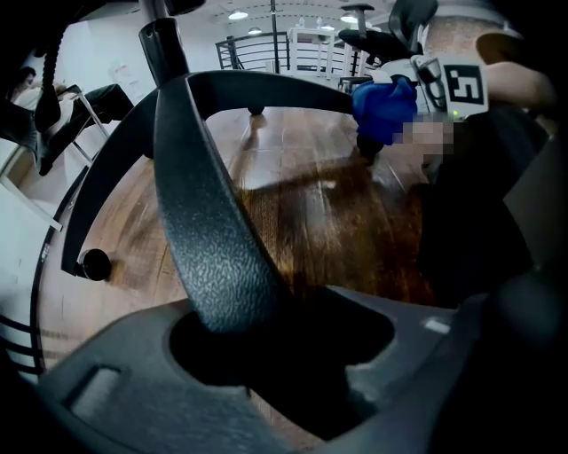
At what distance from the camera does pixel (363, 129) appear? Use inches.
7.4 in.
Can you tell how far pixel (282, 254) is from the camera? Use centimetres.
15.7 cm.
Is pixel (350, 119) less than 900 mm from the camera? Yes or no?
Yes.
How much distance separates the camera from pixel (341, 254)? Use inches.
6.0 in.
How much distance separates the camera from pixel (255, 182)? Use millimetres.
215 mm.
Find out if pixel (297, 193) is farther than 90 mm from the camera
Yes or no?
Yes.
